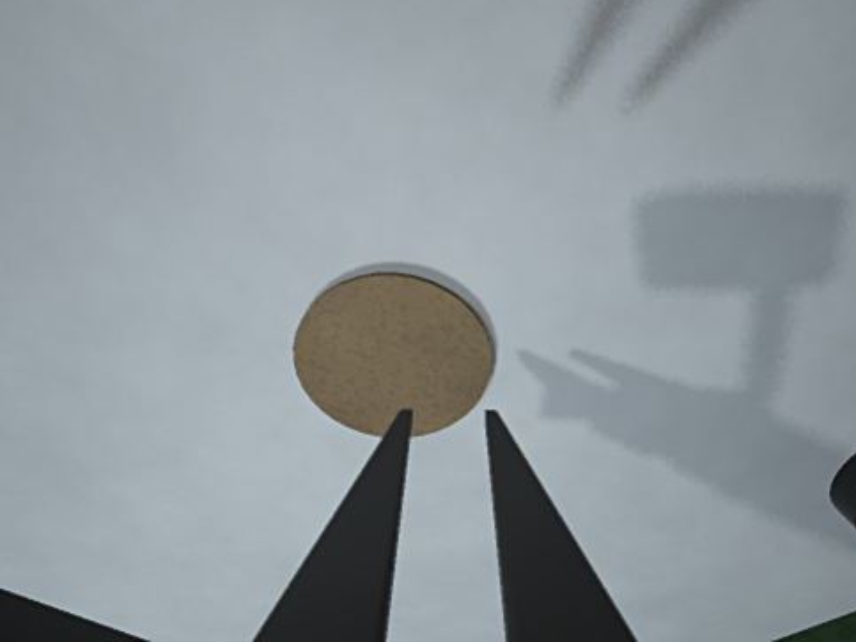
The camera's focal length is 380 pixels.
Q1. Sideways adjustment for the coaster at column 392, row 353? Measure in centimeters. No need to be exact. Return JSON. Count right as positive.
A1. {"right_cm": -3}

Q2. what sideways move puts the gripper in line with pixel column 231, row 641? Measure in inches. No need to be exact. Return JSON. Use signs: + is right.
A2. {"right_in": -7}

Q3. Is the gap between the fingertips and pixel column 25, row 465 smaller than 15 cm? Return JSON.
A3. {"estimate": false}

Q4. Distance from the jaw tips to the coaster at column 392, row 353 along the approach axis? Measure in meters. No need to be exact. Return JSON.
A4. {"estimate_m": 0.06}

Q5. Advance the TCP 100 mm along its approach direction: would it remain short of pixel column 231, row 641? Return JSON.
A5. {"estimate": false}

